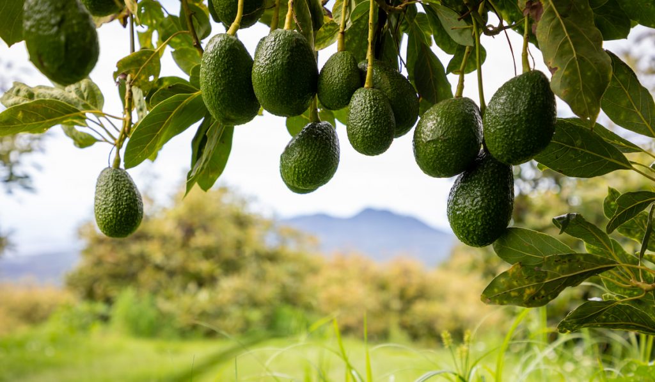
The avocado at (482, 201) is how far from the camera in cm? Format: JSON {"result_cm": 72.7}
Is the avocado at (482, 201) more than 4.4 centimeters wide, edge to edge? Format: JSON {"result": true}
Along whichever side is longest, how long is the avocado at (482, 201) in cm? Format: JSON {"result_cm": 9.7}
